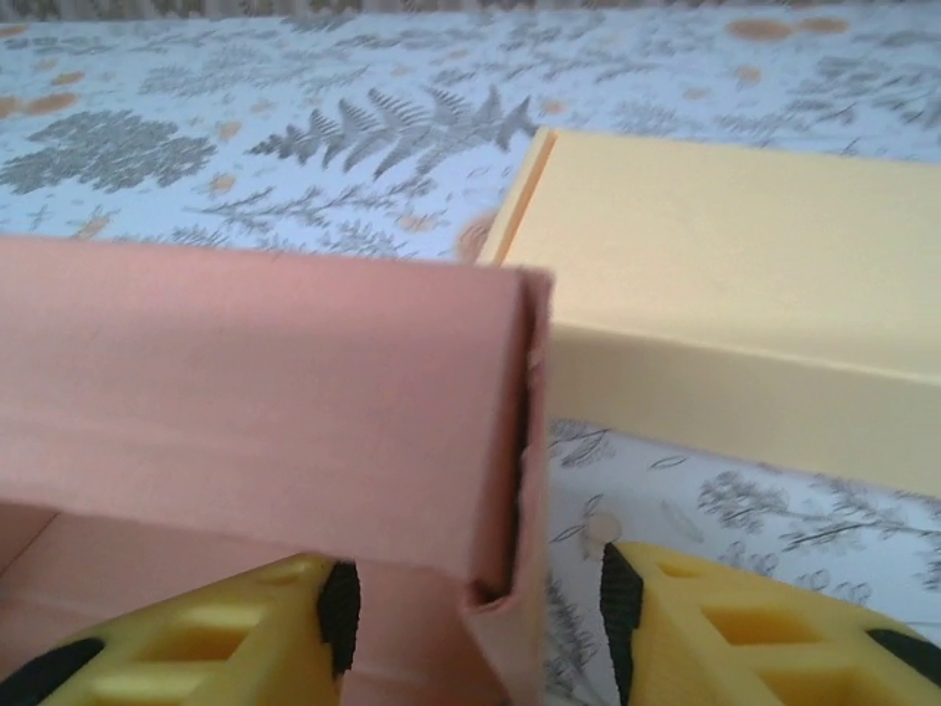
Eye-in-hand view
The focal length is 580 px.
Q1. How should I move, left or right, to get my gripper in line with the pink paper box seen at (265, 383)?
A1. Easy: left.

